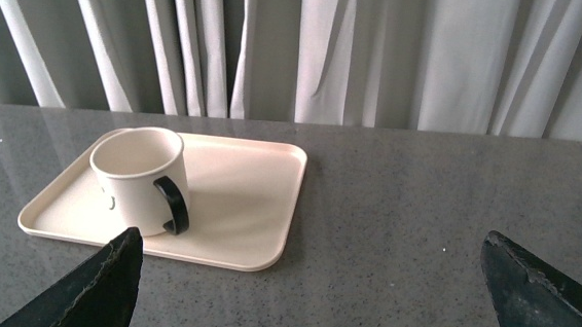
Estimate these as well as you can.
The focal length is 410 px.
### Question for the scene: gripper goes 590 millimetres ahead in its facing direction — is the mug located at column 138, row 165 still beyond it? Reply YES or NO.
NO

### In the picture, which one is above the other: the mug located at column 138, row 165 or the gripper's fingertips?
the mug located at column 138, row 165

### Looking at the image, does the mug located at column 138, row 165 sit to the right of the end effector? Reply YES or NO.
NO

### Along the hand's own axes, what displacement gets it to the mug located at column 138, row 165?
166 millimetres to the left, 174 millimetres down, 310 millimetres forward

